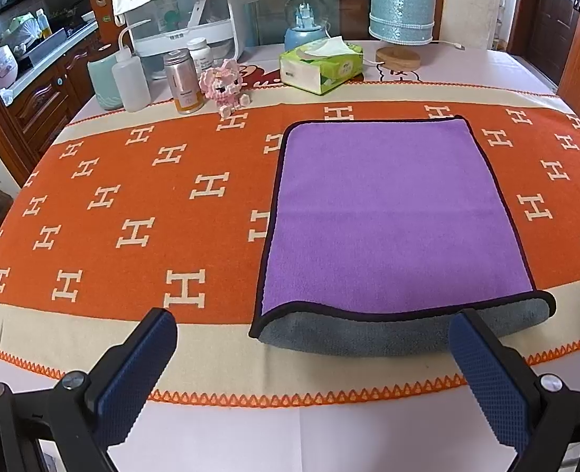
Give a pixel on a purple towel, and its distance along the optical axis in mm. (391, 215), 351 mm
Quick one: depth of pixel (413, 357) (mm)? ~260 mm
